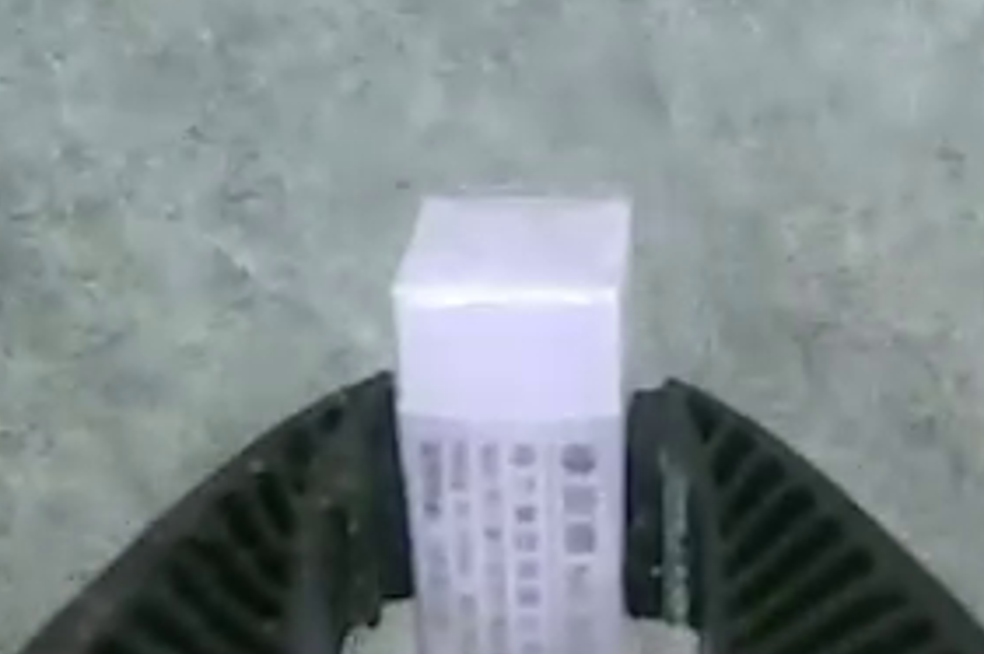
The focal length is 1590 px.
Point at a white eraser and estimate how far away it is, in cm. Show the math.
Location: (520, 599)
Edge pixels: (413, 571), (620, 572)
Size in pixels = √((620 - 413)² + (572 - 571)²) = 207 px
Physical size ≈ 1.7 cm
Depth = focal length · physical size / size in pixels = 1590 · 1.7 / 207 = 13.1 cm
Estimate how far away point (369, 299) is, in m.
0.184
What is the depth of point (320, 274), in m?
0.182
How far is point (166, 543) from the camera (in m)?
0.113
